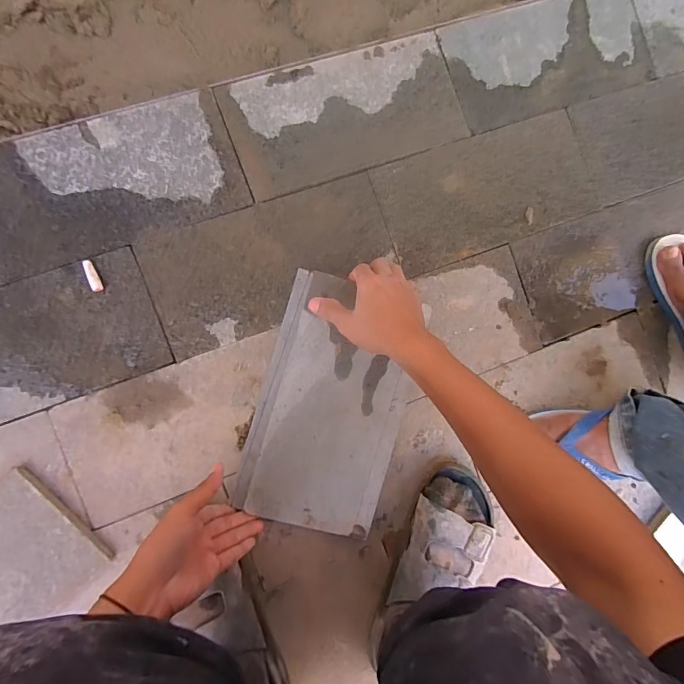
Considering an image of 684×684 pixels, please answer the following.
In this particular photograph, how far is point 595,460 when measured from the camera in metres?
0.509

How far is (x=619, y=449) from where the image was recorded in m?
0.487

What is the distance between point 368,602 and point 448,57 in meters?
0.723

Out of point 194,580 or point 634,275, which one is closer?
point 194,580

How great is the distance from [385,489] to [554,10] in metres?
0.701

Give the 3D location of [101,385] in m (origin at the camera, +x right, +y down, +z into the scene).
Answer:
(-0.280, 0.049, 0.517)

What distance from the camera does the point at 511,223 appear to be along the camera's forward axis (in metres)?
0.534

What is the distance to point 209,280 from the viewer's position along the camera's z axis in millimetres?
513

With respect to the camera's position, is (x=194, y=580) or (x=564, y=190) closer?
(x=194, y=580)

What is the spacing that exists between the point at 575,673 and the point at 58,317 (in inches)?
22.22

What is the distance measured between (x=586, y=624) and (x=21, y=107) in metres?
0.729

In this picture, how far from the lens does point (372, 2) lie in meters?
0.537

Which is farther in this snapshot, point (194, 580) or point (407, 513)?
point (407, 513)

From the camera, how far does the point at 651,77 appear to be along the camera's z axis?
0.534m

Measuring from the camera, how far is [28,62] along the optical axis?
1.698 ft

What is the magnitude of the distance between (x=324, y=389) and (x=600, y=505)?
30.5cm

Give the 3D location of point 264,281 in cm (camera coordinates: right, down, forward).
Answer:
(-9.4, -7.8, 51.9)

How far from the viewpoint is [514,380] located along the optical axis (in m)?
0.549

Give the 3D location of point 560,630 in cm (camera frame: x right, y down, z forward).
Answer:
(9.0, 11.7, 17.0)

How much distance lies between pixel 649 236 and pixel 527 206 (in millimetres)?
194

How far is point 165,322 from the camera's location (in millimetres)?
514
